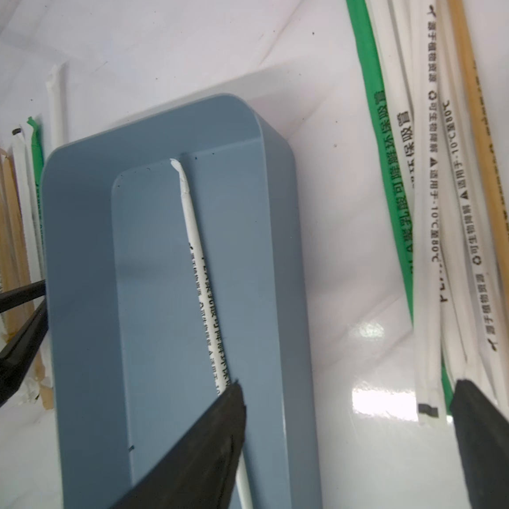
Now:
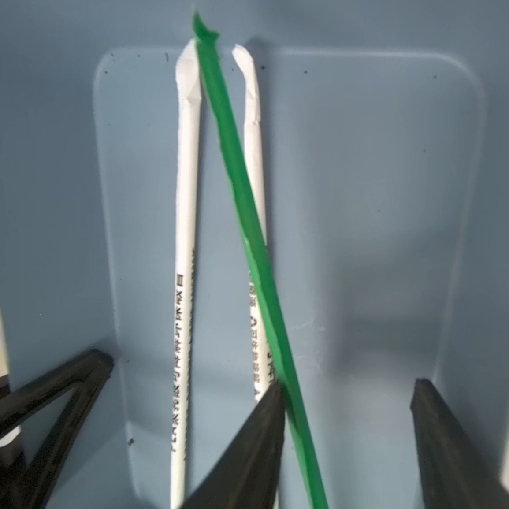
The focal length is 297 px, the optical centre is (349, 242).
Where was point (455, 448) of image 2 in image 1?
on the gripper
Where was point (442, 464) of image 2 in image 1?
on the gripper
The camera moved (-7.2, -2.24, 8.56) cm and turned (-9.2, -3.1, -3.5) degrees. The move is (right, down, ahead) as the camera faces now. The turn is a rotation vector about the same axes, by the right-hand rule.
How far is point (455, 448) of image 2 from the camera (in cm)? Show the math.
Same point in image 1: it moves with the camera, so can't triangulate
Depth by eye ≈ 6.9 cm
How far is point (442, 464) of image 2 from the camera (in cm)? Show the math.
Same point in image 1: it moves with the camera, so can't triangulate
Depth by eye ≈ 7.2 cm
